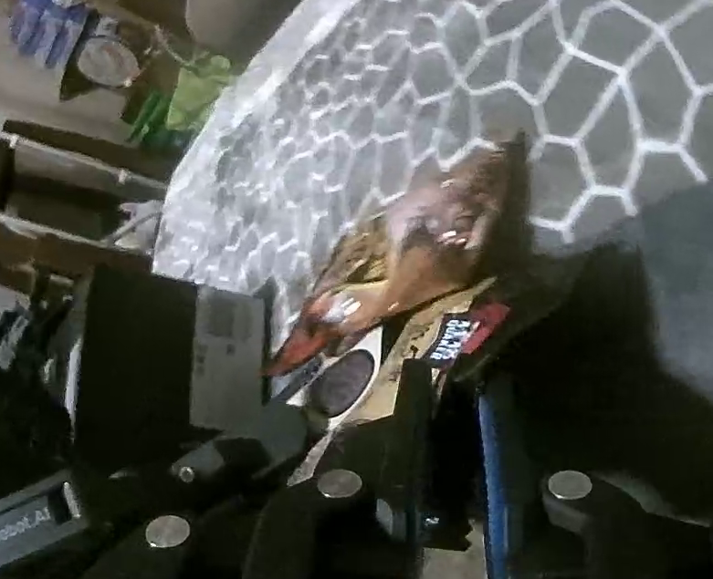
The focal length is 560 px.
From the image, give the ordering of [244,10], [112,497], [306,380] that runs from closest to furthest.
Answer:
[112,497] → [306,380] → [244,10]

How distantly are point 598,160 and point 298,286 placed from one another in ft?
0.677

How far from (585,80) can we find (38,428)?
268 millimetres

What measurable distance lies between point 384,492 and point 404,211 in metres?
0.128

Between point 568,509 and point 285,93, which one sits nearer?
point 568,509

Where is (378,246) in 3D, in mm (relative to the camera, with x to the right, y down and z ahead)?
(8, -16, 206)

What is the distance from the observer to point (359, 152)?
310 millimetres

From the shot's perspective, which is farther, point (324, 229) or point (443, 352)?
point (324, 229)

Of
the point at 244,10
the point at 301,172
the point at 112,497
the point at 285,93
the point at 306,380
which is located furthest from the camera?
the point at 244,10

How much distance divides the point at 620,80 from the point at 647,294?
7.7 cm

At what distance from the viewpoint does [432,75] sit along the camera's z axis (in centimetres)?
26.4

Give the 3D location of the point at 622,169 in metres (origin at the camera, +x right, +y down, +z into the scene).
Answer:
(0.084, -0.038, 0.162)

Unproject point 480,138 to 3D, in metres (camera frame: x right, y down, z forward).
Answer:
(0.051, -0.063, 0.224)

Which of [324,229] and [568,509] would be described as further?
[324,229]

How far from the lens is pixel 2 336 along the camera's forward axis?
113.3 centimetres

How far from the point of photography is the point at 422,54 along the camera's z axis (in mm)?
276

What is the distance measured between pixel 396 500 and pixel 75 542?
98mm

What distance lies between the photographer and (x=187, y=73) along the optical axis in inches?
53.63

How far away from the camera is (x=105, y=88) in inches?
72.59

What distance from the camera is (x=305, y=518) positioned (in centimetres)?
7.9

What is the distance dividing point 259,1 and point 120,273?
2.925 ft

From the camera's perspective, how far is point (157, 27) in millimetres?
1284

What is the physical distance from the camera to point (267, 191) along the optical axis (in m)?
0.416
